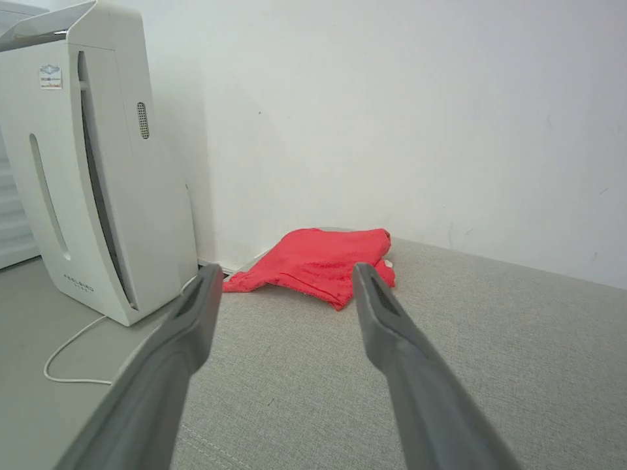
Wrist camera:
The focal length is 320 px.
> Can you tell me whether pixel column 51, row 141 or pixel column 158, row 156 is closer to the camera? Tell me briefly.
Pixel column 51, row 141.
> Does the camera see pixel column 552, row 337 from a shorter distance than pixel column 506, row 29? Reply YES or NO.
YES.
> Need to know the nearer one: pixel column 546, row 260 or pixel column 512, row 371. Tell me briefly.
Pixel column 512, row 371, by the look of it.
